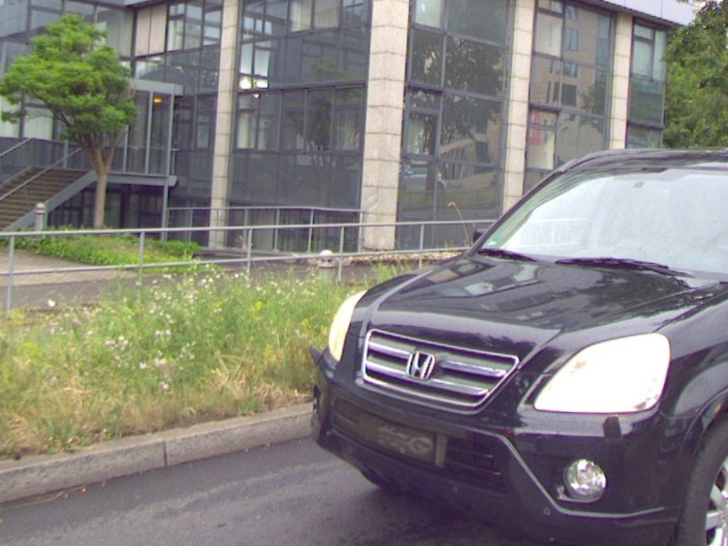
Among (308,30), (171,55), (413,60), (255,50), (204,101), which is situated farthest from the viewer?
(204,101)

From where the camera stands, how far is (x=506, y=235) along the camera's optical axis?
4.95m

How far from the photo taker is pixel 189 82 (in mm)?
31557

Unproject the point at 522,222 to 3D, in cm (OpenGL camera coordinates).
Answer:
(83, 26, -496)

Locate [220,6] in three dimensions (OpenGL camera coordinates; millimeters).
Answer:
(-4772, 8466, -30076)

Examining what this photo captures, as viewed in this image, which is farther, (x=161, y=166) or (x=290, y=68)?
(x=161, y=166)

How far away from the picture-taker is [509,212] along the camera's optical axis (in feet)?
16.6

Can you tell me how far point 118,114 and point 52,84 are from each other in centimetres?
190

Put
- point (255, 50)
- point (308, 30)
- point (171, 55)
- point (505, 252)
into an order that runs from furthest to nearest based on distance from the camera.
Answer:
point (171, 55)
point (255, 50)
point (308, 30)
point (505, 252)

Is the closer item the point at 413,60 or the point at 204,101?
the point at 413,60

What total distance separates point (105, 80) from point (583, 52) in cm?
1447

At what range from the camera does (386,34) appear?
77.4 ft

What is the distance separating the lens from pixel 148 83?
30890mm

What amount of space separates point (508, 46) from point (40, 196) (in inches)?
580

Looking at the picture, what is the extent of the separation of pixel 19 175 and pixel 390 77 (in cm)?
1368

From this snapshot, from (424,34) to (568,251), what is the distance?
2071 centimetres

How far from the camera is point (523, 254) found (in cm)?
444

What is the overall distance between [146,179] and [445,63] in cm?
1166

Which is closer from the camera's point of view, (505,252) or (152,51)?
(505,252)

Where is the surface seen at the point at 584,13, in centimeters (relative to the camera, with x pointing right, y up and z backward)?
(686, 779, -2889)

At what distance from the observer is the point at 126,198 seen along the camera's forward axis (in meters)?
34.0

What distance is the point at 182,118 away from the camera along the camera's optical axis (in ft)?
105

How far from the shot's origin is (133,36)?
3467 centimetres
